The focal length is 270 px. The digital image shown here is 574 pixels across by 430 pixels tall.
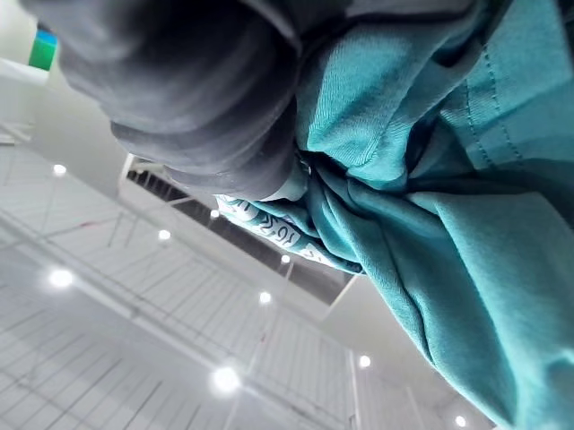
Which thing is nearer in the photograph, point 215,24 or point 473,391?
point 215,24

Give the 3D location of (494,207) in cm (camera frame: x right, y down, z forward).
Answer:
(5.4, -0.4, 6.9)

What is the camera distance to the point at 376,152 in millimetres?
77

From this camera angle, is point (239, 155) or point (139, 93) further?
point (239, 155)

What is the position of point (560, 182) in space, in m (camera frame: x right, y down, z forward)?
(0.078, -0.012, 0.074)

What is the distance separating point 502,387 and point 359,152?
0.239ft

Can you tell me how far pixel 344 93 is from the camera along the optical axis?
6.5cm

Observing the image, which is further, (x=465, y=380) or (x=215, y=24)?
(x=465, y=380)

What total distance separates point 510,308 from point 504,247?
0.57 inches

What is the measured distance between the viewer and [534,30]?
6.7cm

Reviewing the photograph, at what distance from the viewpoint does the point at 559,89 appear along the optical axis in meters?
0.072

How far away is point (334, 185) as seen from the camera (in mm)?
104

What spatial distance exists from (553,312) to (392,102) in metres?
0.058

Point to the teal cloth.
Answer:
(430, 178)

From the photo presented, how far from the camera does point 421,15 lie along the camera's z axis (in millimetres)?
51

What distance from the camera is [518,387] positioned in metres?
0.068

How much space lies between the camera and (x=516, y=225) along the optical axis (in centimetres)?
6.7

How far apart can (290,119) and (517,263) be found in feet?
0.213
